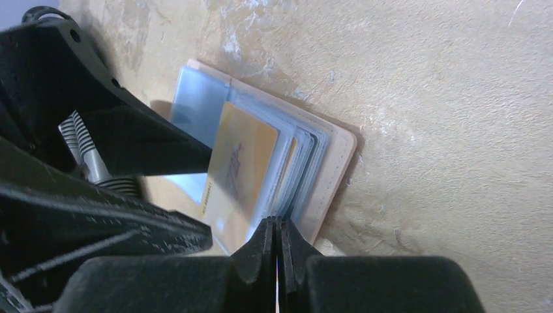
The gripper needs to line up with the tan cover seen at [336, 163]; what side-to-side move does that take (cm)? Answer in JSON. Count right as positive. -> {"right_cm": 3.0}
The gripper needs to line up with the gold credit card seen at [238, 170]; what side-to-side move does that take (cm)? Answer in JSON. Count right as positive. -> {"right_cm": -2.3}
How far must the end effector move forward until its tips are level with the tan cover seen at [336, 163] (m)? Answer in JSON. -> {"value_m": 0.018}
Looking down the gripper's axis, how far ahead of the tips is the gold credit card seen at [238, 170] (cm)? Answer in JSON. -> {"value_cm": 3.6}
